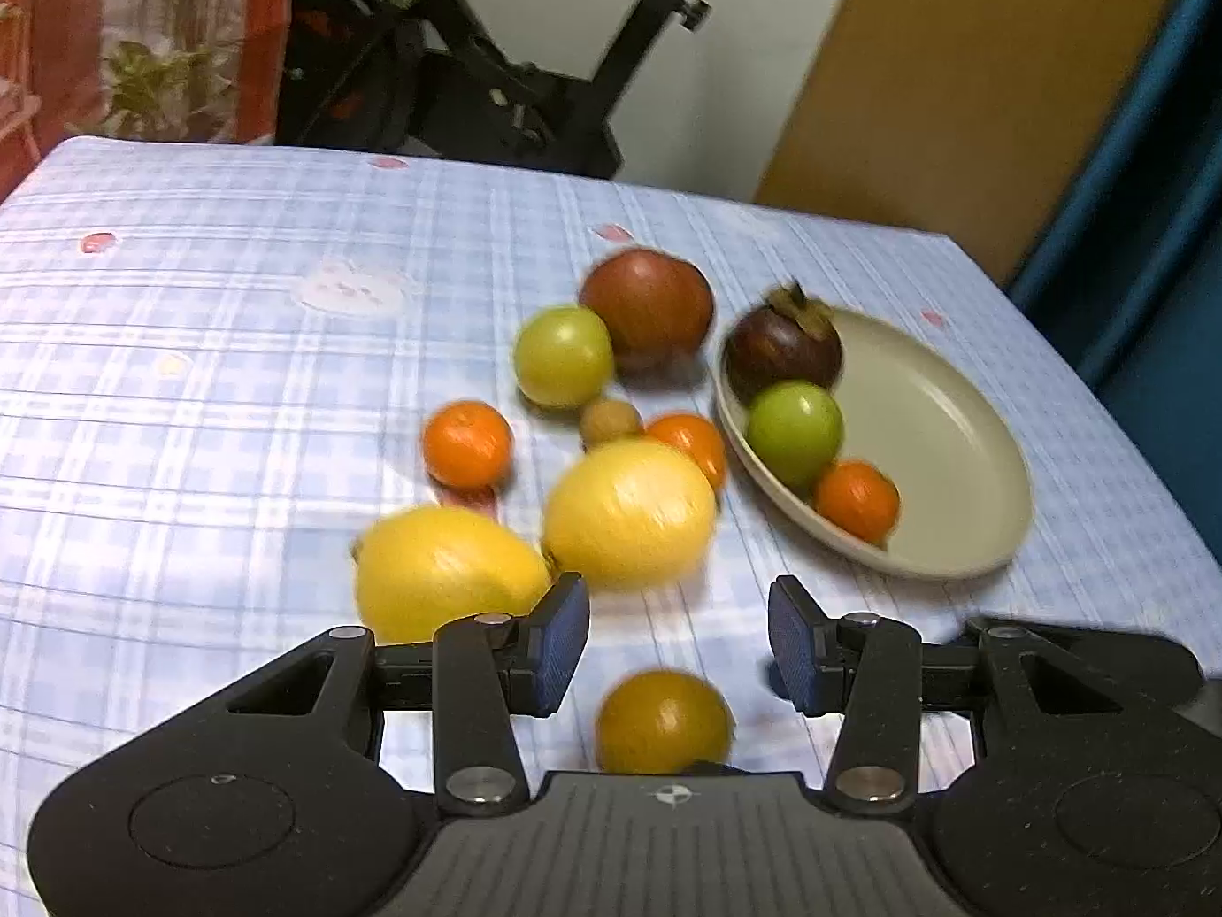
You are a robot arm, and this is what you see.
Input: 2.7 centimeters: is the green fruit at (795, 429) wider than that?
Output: Yes.
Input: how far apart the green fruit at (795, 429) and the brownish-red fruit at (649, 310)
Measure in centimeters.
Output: approx 8.9 centimeters
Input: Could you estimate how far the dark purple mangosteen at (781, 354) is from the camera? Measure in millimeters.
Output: I'd estimate 321 millimeters.
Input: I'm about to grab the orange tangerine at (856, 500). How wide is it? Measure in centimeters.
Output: I'd say 4.1 centimeters.
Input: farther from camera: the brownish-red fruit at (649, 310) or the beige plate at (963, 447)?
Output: The beige plate is further away.
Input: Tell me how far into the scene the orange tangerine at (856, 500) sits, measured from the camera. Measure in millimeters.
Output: Maybe 282 millimeters.
